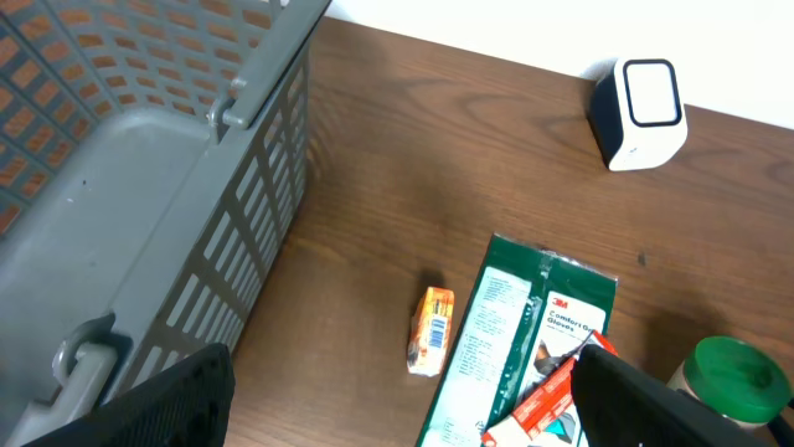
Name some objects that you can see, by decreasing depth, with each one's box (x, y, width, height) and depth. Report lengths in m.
1. white and black device: [588, 58, 99, 113]; 0.476 m
2. gray plastic basket: [0, 0, 329, 442]; 0.427 m
3. green glove package: [417, 235, 200, 212]; 0.414 m
4. red and white box: [481, 330, 136, 117]; 0.367 m
5. small orange packet: [407, 287, 47, 89]; 0.357 m

